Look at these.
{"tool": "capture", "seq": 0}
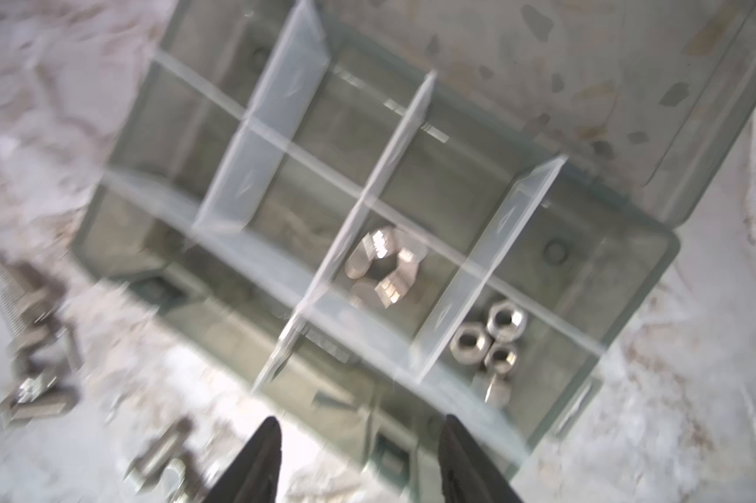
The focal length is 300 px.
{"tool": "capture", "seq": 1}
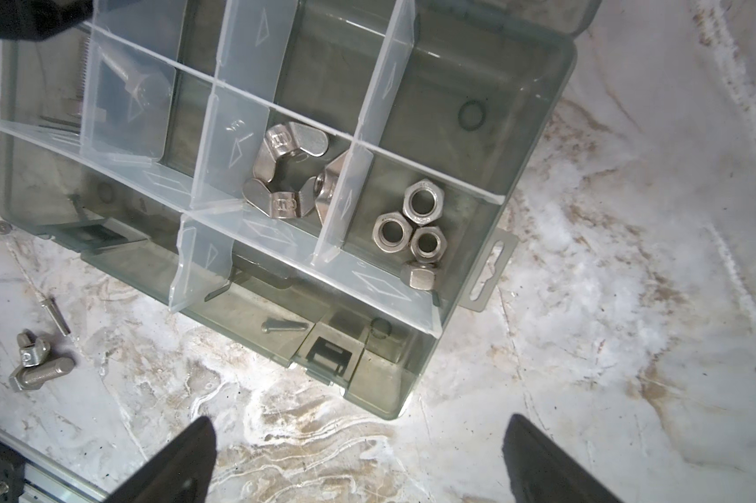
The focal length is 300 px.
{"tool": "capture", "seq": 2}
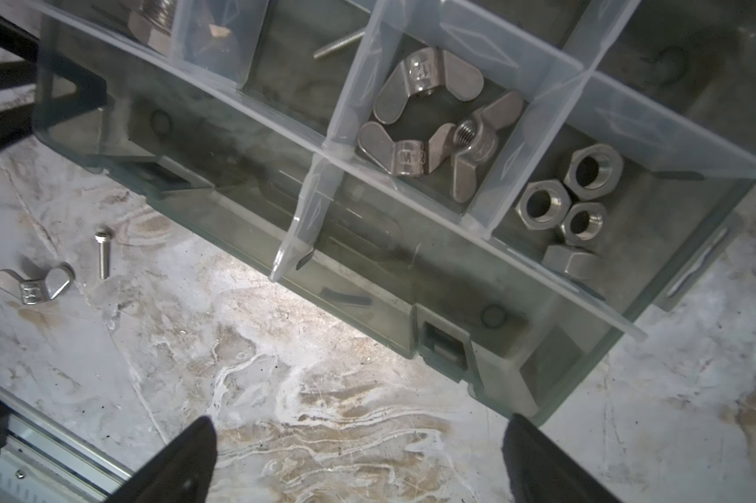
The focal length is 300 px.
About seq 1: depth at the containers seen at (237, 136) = 17.3 cm
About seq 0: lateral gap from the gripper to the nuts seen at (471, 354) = right by 7.5 cm
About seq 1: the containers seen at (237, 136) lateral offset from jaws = left by 7.0 cm
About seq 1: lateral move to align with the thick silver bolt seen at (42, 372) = left by 29.4 cm
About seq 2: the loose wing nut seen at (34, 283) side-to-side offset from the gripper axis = left by 24.9 cm
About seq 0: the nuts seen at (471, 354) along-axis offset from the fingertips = 9.0 cm
